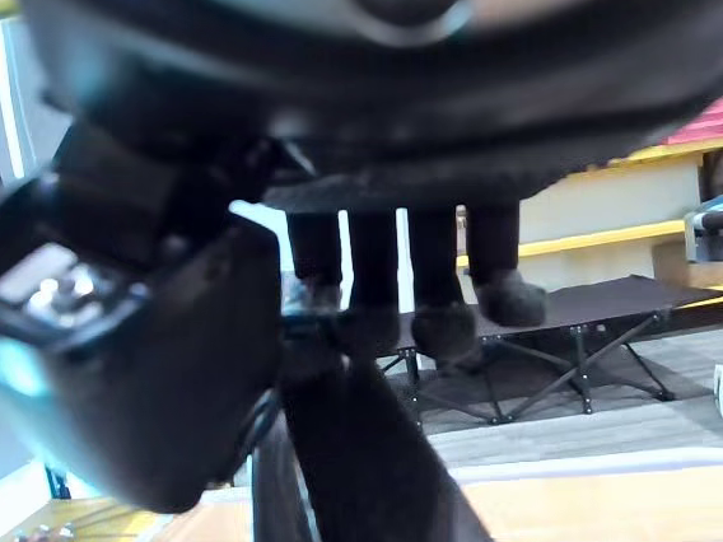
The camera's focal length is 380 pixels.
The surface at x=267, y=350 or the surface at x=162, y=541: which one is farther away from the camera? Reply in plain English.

The surface at x=162, y=541 is the more distant one.

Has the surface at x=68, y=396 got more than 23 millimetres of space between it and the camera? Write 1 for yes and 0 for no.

1

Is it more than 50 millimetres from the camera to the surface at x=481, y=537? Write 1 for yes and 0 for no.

1

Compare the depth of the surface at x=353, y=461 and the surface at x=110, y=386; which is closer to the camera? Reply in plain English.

The surface at x=110, y=386, I think.

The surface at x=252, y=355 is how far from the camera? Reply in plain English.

It's roughly 67 millimetres from the lens.

